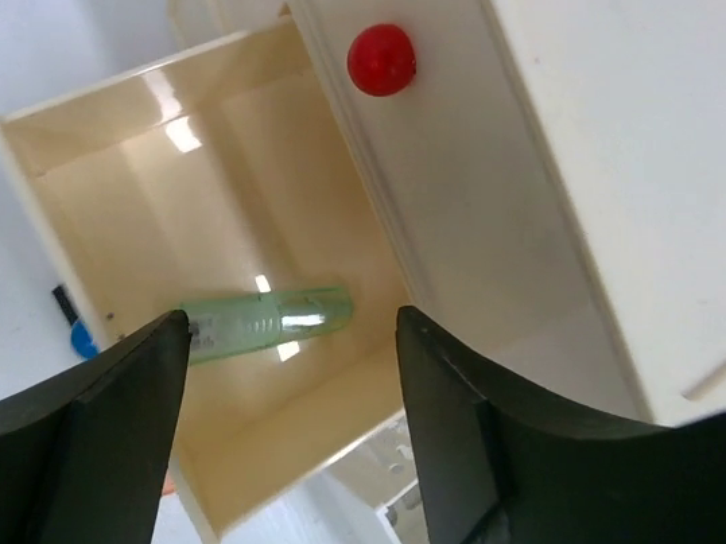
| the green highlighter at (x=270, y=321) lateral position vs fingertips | Left 0.013 metres. |
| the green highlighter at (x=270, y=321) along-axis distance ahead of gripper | 0.048 metres. |
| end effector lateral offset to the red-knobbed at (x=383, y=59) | Right 0.024 metres. |
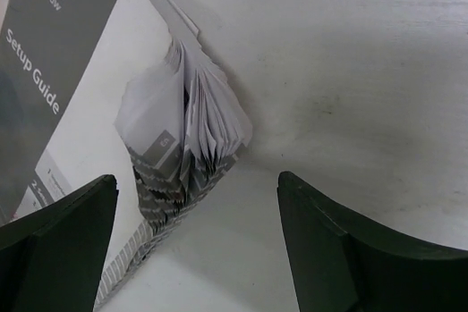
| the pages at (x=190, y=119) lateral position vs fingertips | Left 0.002 metres. |
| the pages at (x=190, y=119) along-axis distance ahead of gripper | 0.007 metres. |
